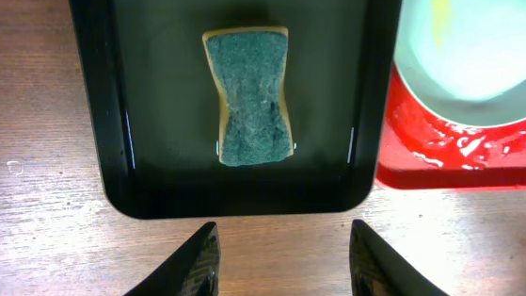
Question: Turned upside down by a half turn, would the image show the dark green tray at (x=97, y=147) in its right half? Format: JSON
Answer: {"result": "yes"}

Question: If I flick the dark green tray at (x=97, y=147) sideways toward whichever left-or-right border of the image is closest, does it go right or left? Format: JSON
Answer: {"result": "left"}

